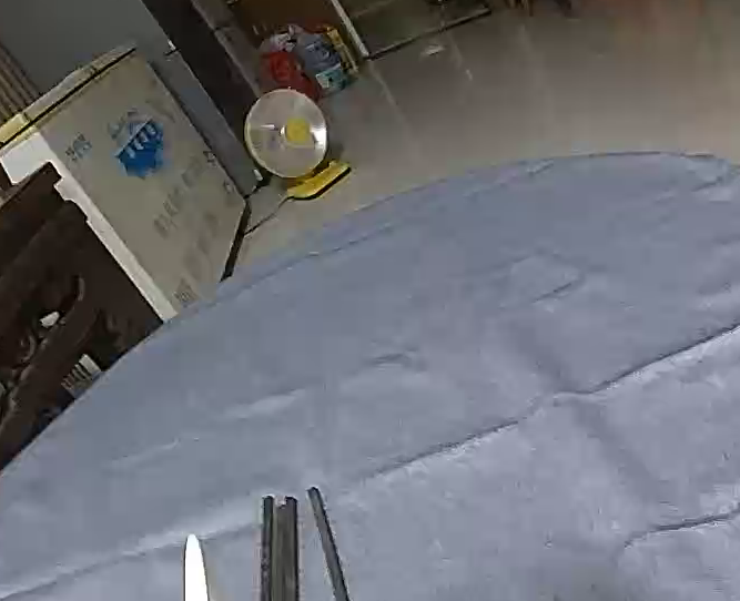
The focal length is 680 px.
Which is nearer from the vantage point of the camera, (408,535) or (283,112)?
(408,535)

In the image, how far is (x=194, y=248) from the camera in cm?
220.8

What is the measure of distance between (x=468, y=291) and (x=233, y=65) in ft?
10.285

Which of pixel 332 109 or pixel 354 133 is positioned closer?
pixel 354 133

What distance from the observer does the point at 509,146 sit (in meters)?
2.348

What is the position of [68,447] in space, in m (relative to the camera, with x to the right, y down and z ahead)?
(-0.292, 0.136, 0.602)

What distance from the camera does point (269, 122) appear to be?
2577mm

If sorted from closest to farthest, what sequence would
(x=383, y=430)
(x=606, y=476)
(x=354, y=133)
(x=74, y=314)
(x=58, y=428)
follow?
(x=606, y=476)
(x=383, y=430)
(x=58, y=428)
(x=74, y=314)
(x=354, y=133)

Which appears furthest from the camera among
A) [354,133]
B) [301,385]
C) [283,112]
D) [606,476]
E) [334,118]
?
[334,118]

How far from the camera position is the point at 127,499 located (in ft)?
1.611

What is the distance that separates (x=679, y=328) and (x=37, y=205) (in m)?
0.833

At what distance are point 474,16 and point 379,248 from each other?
4.170m

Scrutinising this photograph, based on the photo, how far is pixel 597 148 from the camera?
2094 millimetres

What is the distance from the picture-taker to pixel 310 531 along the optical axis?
38.6 cm

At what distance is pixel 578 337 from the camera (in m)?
0.432

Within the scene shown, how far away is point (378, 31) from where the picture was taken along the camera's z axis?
4695mm

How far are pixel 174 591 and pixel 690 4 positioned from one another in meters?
3.652

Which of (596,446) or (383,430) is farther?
(383,430)

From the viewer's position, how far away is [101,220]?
5.681 feet

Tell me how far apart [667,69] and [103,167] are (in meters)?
2.088

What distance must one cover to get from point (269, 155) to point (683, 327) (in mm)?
2377

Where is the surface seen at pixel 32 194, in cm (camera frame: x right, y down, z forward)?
(-46.3, -17.2, 88.0)

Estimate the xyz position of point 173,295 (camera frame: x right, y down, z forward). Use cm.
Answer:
(-57.2, -2.4, 195.5)
